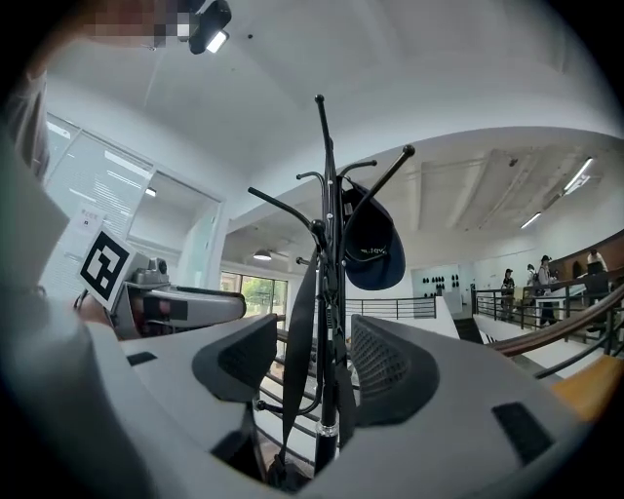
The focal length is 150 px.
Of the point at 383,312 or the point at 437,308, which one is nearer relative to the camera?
the point at 437,308

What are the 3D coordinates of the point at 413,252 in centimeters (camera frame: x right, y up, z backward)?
(368.2, -25.0, -473.8)

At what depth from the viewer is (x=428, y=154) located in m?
0.739

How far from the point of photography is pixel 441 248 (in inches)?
167.38

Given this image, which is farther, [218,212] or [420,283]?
[420,283]

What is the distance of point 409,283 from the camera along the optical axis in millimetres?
5298

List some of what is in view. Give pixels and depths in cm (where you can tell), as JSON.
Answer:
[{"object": "dark cap", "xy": [372, 252], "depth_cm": 34.8}, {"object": "black strap", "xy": [298, 348]}]

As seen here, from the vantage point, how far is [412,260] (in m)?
4.809

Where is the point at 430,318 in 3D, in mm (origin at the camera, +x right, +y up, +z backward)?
(4556, -2786, -4462)

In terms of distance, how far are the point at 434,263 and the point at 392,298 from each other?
2170mm

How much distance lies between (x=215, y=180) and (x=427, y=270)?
7162 millimetres

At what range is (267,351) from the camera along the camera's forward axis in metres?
0.077

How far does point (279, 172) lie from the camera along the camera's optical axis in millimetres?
1496

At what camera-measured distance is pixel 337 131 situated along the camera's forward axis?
115.9 centimetres

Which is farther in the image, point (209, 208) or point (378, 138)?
point (209, 208)

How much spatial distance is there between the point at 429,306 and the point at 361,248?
6617 mm

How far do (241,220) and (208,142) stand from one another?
1.263 meters

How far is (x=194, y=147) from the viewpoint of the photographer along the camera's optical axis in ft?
4.620
